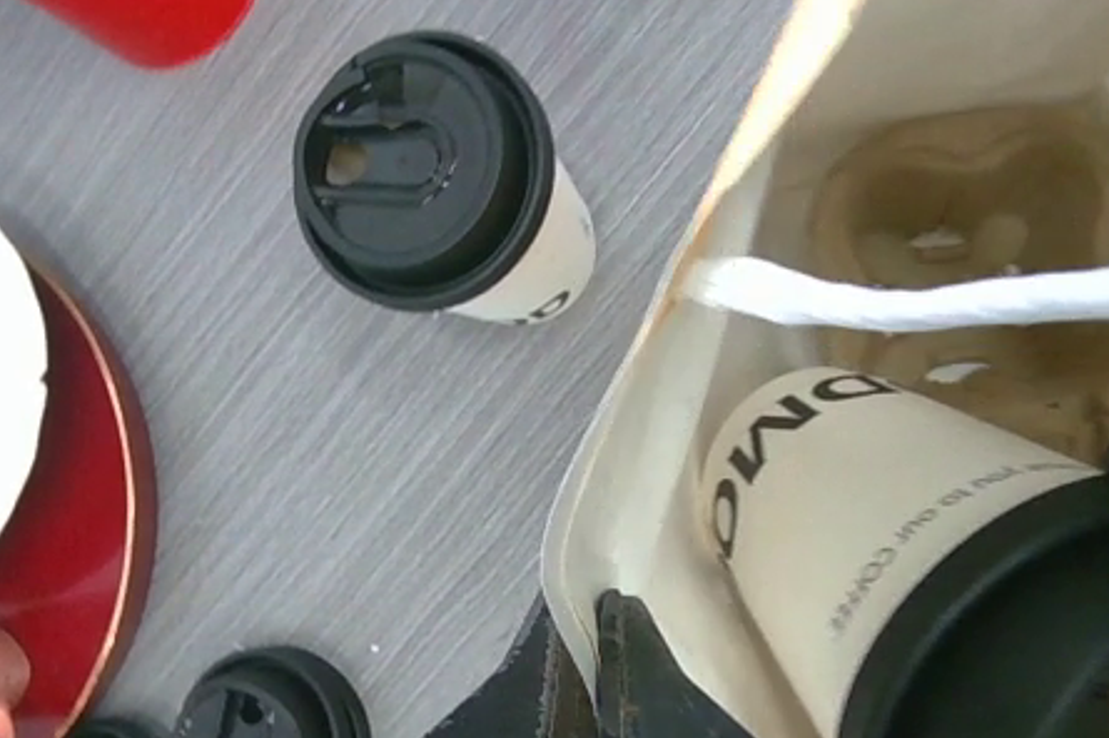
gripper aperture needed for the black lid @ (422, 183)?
8.5 centimeters
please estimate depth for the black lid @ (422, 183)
30.3 centimeters
